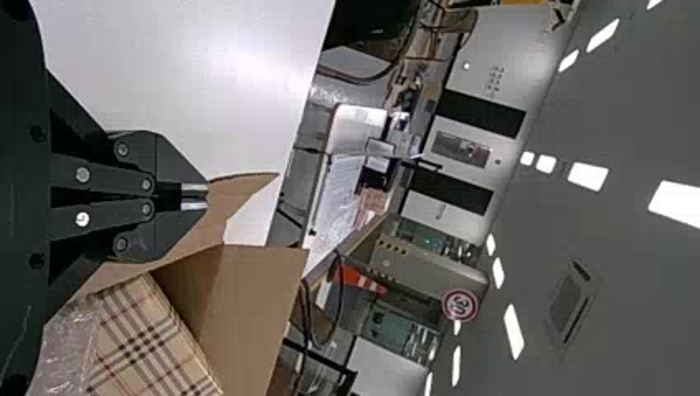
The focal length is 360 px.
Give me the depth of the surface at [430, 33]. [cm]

Close to 434.6 cm.

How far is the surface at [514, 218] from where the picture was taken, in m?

About 7.723 m.

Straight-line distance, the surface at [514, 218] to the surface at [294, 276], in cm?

That's roughly 825.1 cm.

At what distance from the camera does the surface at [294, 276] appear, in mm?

The surface at [294, 276] sits about 310 mm away.

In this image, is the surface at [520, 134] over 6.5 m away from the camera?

Yes.

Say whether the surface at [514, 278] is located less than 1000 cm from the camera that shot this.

Yes.

